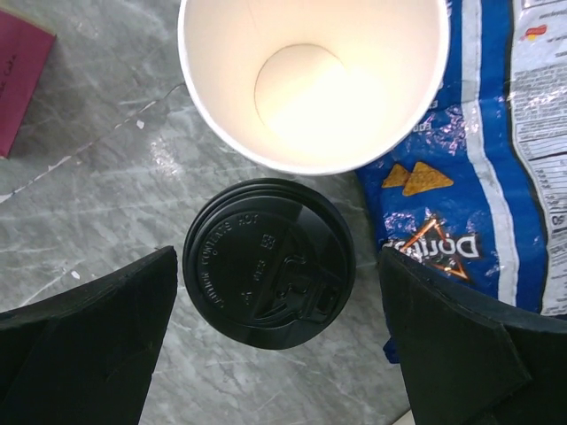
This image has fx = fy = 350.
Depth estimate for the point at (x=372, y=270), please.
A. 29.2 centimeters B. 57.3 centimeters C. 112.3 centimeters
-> A
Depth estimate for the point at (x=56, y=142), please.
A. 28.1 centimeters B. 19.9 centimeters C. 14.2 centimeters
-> A
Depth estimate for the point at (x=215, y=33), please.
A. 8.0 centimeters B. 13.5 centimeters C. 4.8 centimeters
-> B
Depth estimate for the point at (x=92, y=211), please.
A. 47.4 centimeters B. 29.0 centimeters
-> B
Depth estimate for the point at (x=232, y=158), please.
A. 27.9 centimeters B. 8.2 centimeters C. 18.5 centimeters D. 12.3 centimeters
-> A
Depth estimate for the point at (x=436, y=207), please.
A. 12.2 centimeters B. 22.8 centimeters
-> B
